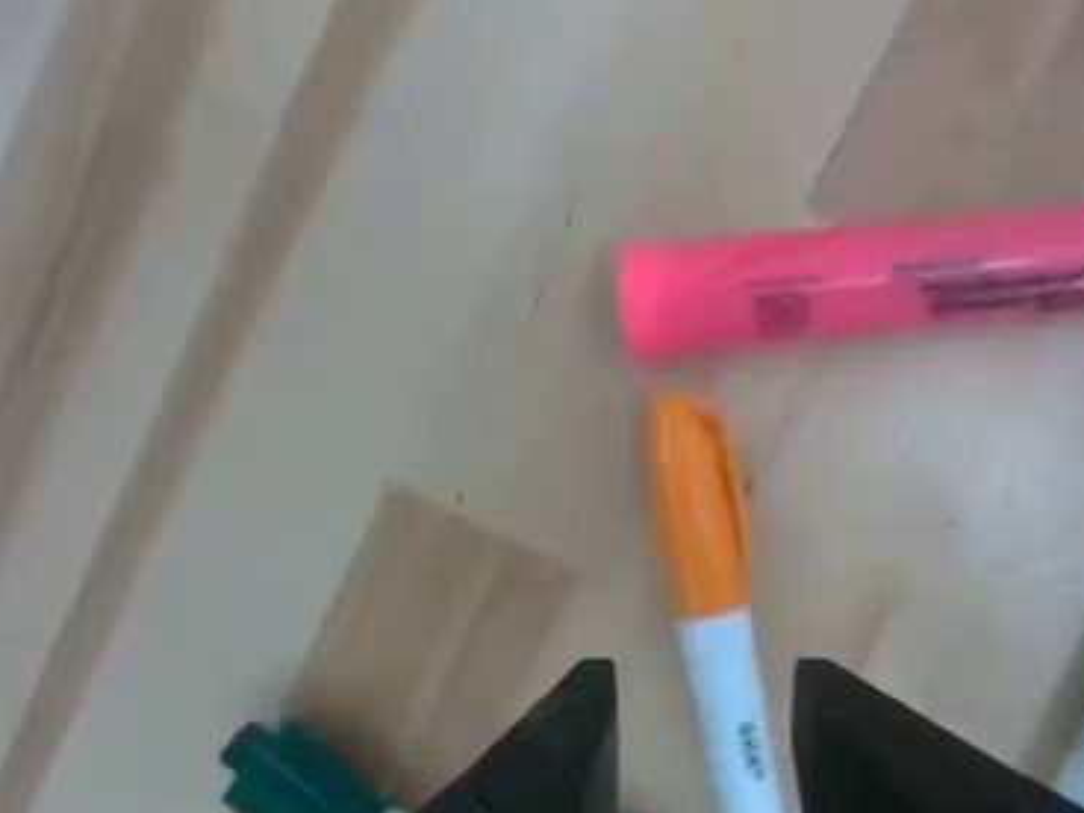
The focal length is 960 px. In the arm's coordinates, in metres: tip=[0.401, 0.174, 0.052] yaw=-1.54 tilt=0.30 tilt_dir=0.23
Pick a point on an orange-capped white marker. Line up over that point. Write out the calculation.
Orange-capped white marker: at (720, 684)
Going straight down, the gripper lands at: (696, 617)
Offset right in the image ≈ 0.004 m
Offset up in the image ≈ -0.011 m
Image right, in the arm's axes = (cos(yaw), sin(yaw)) = (cos(-1.54), sin(-1.54)) = (0.031, -1.000)
Image up, in the arm's axes = (-sin(yaw), cos(yaw)) = (1.000, 0.031)
Move = offset right × image right + offset up × image up = 0.004 × (0.031, -1.000) + (-0.011) × (1.000, 0.031) = (-0.011, -0.004) m
New position = tip + move = (0.401, 0.174) + (-0.011, -0.004) = (0.390, 0.170) m
Length of the move = √((-0.011)² + (-0.004)²) = 0.012 m
Lined up already (within 0.02 m)? 0.012 < 0.02, so yes
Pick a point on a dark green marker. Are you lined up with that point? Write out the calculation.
Dark green marker: at (301, 787)
Going straight down, the gripper lands at: (696, 617)
Offset right in the image ≈ -0.066 m
Offset up in the image ≈ -0.028 m
Image right, in the arm's axes = (cos(yaw), sin(yaw)) = (cos(-1.54), sin(-1.54)) = (0.031, -1.000)
Image up, in the arm's axes = (-sin(yaw), cos(yaw)) = (1.000, 0.031)
Move = offset right × image right + offset up × image up = -0.066 × (0.031, -1.000) + (-0.028) × (1.000, 0.031) = (-0.030, 0.065) m
New position = tip + move = (0.401, 0.174) + (-0.030, 0.065) = (0.371, 0.239) m
Length of the move = √((-0.030)² + 0.065²) = 0.072 m
Lined up (within 0.02 m)? 0.072 ≥ 0.02, so no
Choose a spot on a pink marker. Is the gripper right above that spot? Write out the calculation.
Pink marker: at (1008, 263)
Going straight down, the gripper lands at: (696, 617)
Offset right in the image ≈ 0.047 m
Offset up in the image ≈ 0.057 m
Image right, in the arm's axes = (cos(yaw), sin(yaw)) = (cos(-1.54), sin(-1.54)) = (0.031, -1.000)
Image up, in the arm's axes = (-sin(yaw), cos(yaw)) = (1.000, 0.031)
Move = offset right × image right + offset up × image up = 0.047 × (0.031, -1.000) + 0.057 × (1.000, 0.031) = (0.058, -0.045) m
New position = tip + move = (0.401, 0.174) + (0.058, -0.045) = (0.459, 0.129) m
Length of the move = √(0.058² + (-0.045)²) = 0.073 m
Lined up (within 0.02 m)? 0.073 ≥ 0.02, so no
